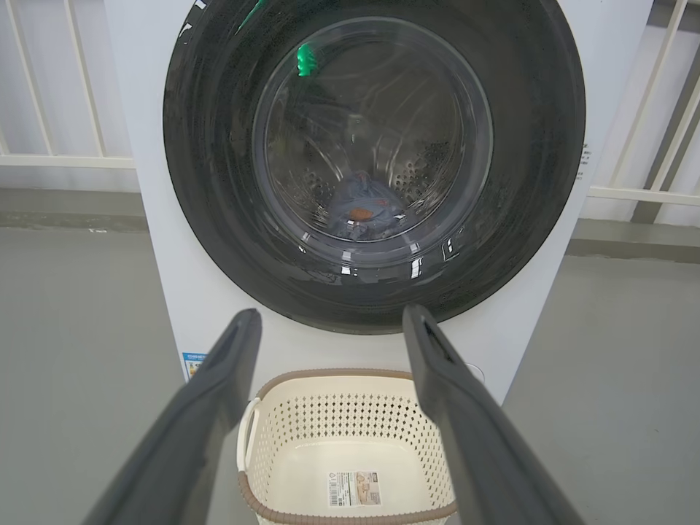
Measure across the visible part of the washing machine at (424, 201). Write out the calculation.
True span: about 56.1 cm
Edges: (144, 201), (582, 201)
Apparent span = 582 - 144 = 438 px
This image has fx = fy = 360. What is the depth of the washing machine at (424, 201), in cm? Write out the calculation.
Depth = focal length * true span / apparent span = 360 * 56.1 / 438 = 46.1 cm
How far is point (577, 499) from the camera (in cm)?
50.5
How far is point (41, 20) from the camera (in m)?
0.92
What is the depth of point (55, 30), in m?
0.93
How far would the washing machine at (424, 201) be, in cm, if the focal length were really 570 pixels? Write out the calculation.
Depth = focal length * true span / apparent span = 570 * 56.1 / 438 = 73.0 cm
